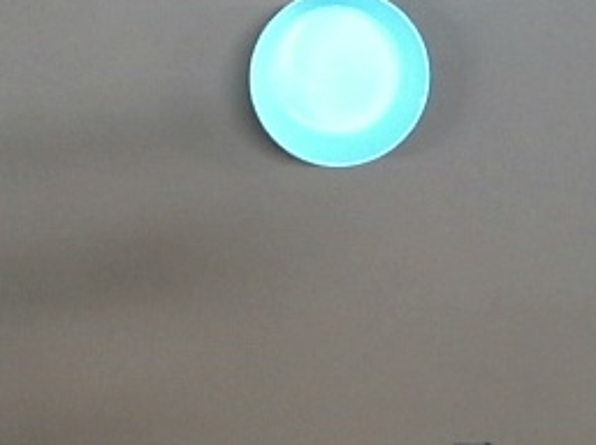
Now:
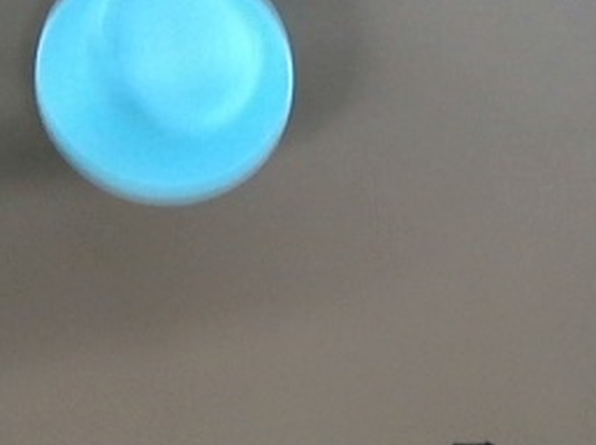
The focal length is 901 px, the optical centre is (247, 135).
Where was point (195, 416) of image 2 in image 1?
[291, 381]
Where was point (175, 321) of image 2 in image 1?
[292, 292]
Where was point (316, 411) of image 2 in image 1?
[389, 391]
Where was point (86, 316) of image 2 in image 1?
[224, 278]
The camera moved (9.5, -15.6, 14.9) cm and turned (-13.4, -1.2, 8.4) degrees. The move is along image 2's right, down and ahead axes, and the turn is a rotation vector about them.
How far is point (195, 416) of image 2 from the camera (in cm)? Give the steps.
In image 1: (291, 381)
Lens distortion: small
Without the rotation = (291, 381) rotated by (13.4, 1.2, -8.4) degrees = (327, 155)
Shift in y = 155 − 416 = -261 px
Pixels from centre = 155 − 135 = 20 px
Depth = (focal length × move down − pixels from centre × move ahead) ÷ shift = (901 × (-15.6) − 20 × 14.9) ÷ (-261) = (-14055.6 − 298) ÷ (-261) = -14353.6 ÷ (-261) = 55.0 cm
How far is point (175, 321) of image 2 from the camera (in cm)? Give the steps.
In image 1: (292, 292)
Lens distortion: small
Without the rotation = (292, 292) rotated by (13.4, 1.2, -8.4) degrees = (317, 71)
Shift in y = 71 − 321 = -250 px
Pixels from centre = 71 − 135 = -64 px
Depth = (focal length × move down − pixels from centre × move ahead) ÷ shift = (901 × (-15.6) − (-64) × 14.9) ÷ (-250) = (-14055.6 − (-953.6)) ÷ (-250) = -13102 ÷ (-250) = 52.4 cm
